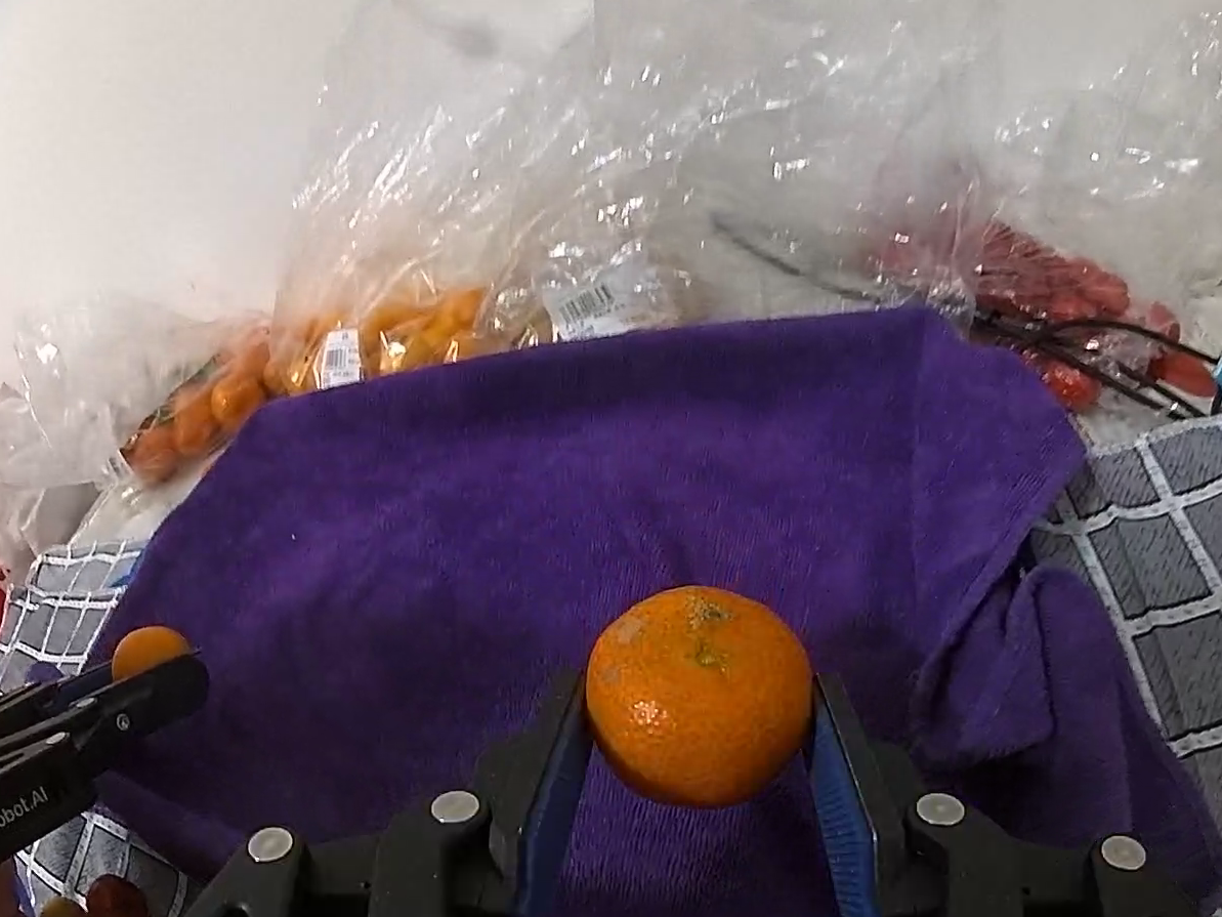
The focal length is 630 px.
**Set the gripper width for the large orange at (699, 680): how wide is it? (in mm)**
~38 millimeters

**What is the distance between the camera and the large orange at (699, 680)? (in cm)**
~10.0 centimeters

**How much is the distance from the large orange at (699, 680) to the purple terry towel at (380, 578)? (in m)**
~0.159 meters

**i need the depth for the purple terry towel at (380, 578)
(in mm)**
~210 millimeters

